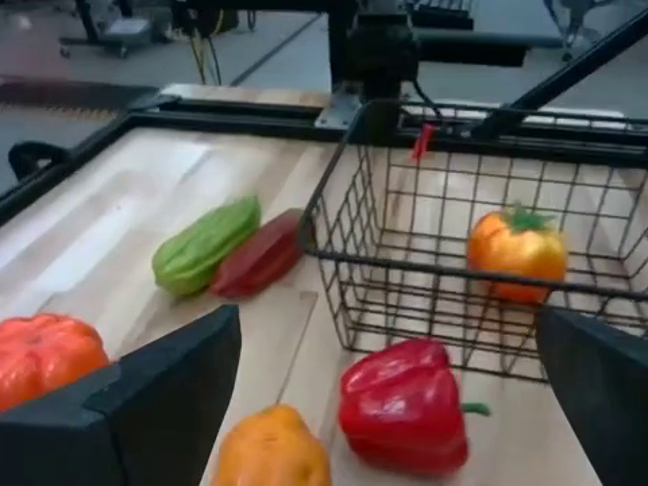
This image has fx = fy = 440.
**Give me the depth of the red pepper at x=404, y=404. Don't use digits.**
Nine inches

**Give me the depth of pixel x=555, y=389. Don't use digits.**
Four inches

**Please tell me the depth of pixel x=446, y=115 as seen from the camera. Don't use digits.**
Twenty-four inches

